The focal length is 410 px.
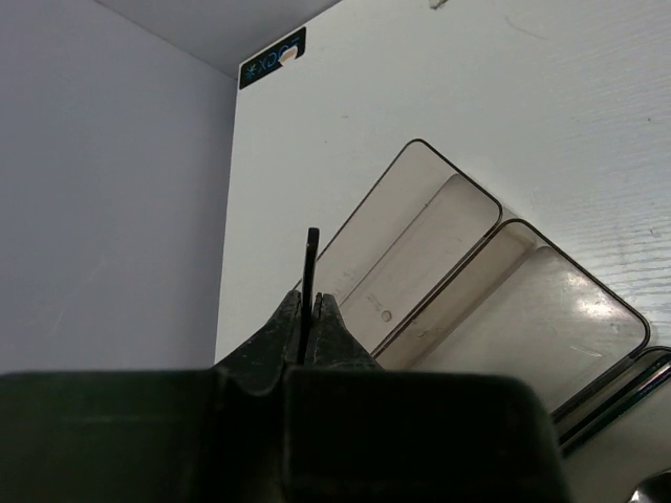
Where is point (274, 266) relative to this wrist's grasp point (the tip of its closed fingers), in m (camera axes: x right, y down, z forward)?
(-0.046, -0.006, 0.252)

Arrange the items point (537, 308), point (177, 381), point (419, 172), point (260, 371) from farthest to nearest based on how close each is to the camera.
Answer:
point (419, 172), point (537, 308), point (260, 371), point (177, 381)

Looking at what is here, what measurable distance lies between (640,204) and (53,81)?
47.7cm

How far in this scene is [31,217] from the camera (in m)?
0.36

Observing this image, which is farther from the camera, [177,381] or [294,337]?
[294,337]

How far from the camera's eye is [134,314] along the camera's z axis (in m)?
0.42

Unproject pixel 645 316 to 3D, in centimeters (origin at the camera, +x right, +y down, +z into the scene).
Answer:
(16.2, 3.1, 20.7)

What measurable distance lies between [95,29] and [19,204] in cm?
19.8

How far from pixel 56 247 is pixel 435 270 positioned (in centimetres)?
33.8

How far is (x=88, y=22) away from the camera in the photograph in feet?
1.35

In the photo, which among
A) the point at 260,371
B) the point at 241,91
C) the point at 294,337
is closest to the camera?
the point at 260,371

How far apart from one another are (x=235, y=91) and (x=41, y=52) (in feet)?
0.72

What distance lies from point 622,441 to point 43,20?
549mm

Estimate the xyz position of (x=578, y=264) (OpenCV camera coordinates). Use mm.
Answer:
(141, 5, 230)

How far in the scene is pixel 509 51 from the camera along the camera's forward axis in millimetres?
280

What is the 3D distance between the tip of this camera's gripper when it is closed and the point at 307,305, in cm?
2.2

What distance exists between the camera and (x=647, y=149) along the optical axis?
0.718 ft

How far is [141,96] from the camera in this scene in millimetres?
446

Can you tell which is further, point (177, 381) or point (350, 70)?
point (350, 70)

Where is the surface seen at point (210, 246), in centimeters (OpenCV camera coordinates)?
(-14.1, -1.0, 49.5)

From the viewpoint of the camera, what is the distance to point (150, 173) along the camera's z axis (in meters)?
0.45

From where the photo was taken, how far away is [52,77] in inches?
15.11

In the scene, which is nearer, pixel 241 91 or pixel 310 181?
pixel 310 181

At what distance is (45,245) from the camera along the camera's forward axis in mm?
370

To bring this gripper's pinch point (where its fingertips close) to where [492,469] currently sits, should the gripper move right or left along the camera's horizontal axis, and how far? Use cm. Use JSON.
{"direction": "right", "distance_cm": 1.7}

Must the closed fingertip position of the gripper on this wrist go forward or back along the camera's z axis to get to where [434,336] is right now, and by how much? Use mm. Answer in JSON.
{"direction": "forward", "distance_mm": 127}

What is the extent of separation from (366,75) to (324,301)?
0.29 metres
